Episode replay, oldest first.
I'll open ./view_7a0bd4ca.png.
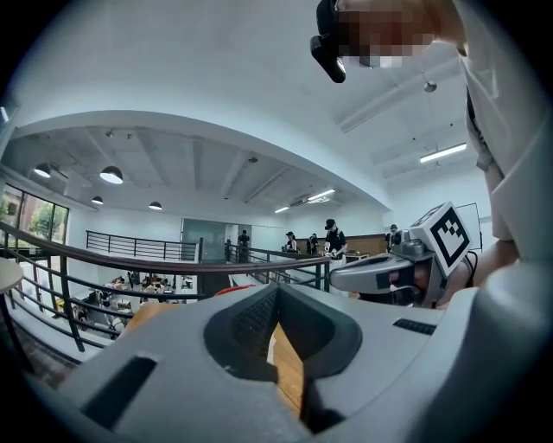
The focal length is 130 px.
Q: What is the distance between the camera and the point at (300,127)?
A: 1.62m
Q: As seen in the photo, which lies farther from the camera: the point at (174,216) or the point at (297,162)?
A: the point at (174,216)
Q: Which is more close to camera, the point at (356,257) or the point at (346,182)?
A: the point at (346,182)
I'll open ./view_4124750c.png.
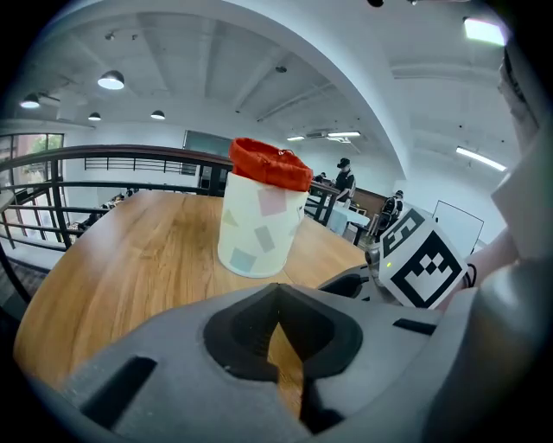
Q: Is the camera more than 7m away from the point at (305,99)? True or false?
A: false
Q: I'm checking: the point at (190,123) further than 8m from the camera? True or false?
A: false
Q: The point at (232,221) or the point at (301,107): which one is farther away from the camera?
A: the point at (301,107)
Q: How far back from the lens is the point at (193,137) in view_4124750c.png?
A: 5.02m
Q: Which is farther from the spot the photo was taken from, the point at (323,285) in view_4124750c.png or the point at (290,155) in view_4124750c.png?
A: the point at (290,155) in view_4124750c.png
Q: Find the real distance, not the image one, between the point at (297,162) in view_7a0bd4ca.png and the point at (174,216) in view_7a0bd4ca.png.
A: 6.52m
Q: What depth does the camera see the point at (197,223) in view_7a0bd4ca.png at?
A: 6.09m
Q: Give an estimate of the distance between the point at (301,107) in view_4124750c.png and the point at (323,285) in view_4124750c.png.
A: 5.25m
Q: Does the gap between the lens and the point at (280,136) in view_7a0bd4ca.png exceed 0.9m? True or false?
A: true
